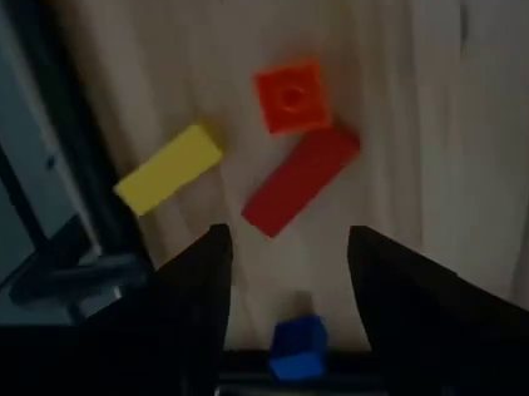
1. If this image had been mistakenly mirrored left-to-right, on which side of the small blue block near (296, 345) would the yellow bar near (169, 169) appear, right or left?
Right
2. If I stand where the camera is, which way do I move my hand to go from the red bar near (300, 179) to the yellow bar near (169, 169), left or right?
Left
